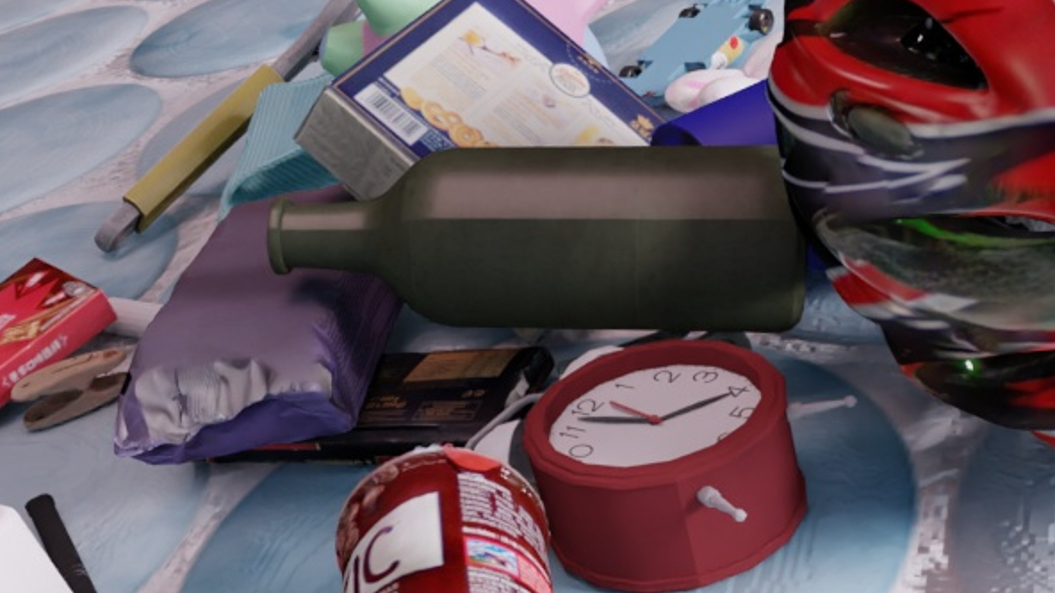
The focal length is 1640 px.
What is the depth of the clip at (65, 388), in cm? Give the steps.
Edge pixels: (11, 398), (134, 352)
Actual size ≈ 6.4 cm
Size in pixels = sqrt((134 - 11)^2 + (398 - 352)^2) = 131 px
Depth = focal length * actual size / size in pixels = 1640 * 6.4 / 131 = 80.1 cm
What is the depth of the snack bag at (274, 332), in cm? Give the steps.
Edge pixels: (271, 203), (114, 440)
Actual size ≈ 12.6 cm
Size in pixels = sqrt((271 - 114)^2 + (440 - 203)^2) = 284 px
Depth = focal length * actual size / size in pixels = 1640 * 12.6 / 284 = 72.8 cm
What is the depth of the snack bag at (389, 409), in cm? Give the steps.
Edge pixels: (215, 459), (537, 391)
Actual size ≈ 14.1 cm
Size in pixels = sqrt((537 - 215)^2 + (459 - 391)^2) = 329 px
Depth = focal length * actual size / size in pixels = 1640 * 14.1 / 329 = 70.3 cm
